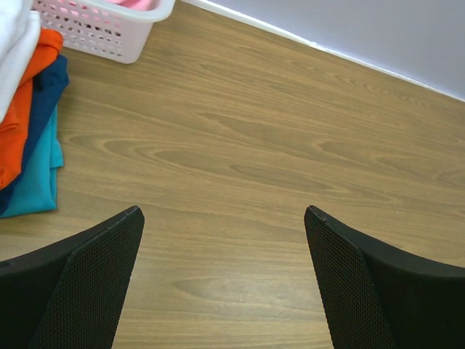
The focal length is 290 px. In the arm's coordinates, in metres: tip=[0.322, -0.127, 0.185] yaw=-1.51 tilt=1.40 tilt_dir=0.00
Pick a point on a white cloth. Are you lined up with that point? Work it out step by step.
White cloth: pixel (15, 58)
Going straight down, the gripper lands at: (172, 274)
Gap right in the image: about -0.159 m
Gap up in the image: about 0.145 m
Image right, in the arm's axes = (cos(yaw), sin(yaw)) = (cos(-1.51), sin(-1.51)) = (0.061, -0.998)
Image up, in the arm's axes = (-sin(yaw), cos(yaw)) = (0.998, 0.061)
Move = gap right * image right + gap up * image up = -0.159 * (0.061, -0.998) + 0.145 * (0.998, 0.061) = (0.135, 0.168) m
Goal = tip + move = (0.322, -0.127) + (0.135, 0.168) = (0.457, 0.041) m
Distance to move = sqrt(0.135^2 + 0.168^2) = 0.216 m
Lined up (within 0.02 m)? 0.216 >= 0.02, so no
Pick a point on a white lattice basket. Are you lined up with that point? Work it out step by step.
White lattice basket: pixel (105, 29)
Going straight down, the gripper lands at: (172, 274)
Gap right in the image: about -0.111 m
Gap up in the image: about 0.244 m
Image right, in the arm's axes = (cos(yaw), sin(yaw)) = (cos(-1.51), sin(-1.51)) = (0.061, -0.998)
Image up, in the arm's axes = (-sin(yaw), cos(yaw)) = (0.998, 0.061)
Move = gap right * image right + gap up * image up = -0.111 * (0.061, -0.998) + 0.244 * (0.998, 0.061) = (0.237, 0.126) m
Goal = tip + move = (0.322, -0.127) + (0.237, 0.126) = (0.559, -0.001) m
Distance to move = sqrt(0.237^2 + 0.126^2) = 0.268 m
Lined up (within 0.02 m)? 0.268 >= 0.02, so no
